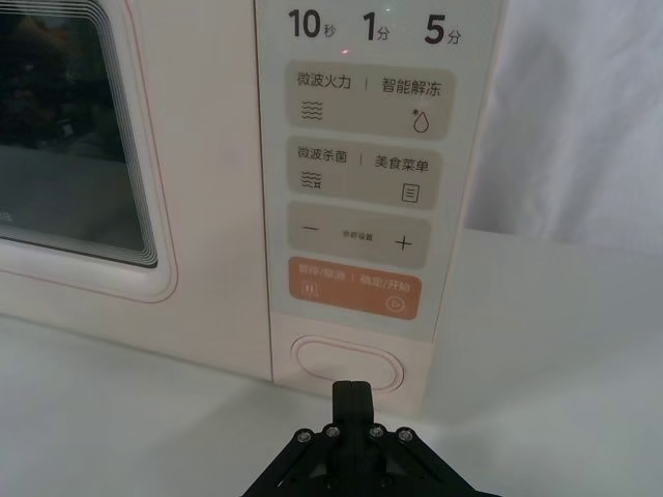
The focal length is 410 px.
Could you estimate how far the orange key is from the camera? No need to be exact. 18cm.
Give an estimate of the overall length of the orange key. No need to be exact. 6cm.
